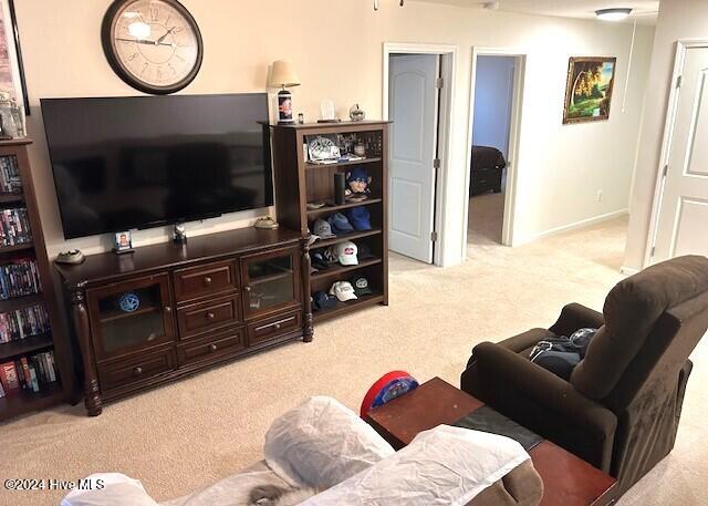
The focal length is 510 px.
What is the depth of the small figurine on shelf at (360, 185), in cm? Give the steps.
Edge pixels: (358, 166), (358, 199)
Physical size ≈ 26.2 cm
Size in pixels = 199 − 166 = 33 px
Depth = focal length × physical size / size in pixels = 510 × 26.2 / 33 = 404.9 cm
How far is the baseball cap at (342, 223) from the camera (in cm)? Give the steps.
Edge pixels: (336, 212), (344, 234)
Physical size ≈ 18.1 cm
Size in pixels = √((344 − 336)² + (234 − 212)²) = 23 px
Depth = focal length × physical size / size in pixels = 510 × 18.1 / 23 = 401.3 cm
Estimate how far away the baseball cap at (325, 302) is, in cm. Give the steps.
Edge pixels: (312, 301), (337, 301)
Physical size ≈ 19.6 cm
Size in pixels = 337 − 312 = 25 px
Depth = focal length × physical size / size in pixels = 510 × 19.6 / 25 = 399.8 cm
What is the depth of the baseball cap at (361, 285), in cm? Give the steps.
Edge pixels: (358, 276), (364, 296)
Physical size ≈ 16.8 cm
Size in pixels = √((364 − 358)² + (296 − 276)²) = 21 px
Depth = focal length × physical size / size in pixels = 510 × 16.8 / 21 = 408.0 cm
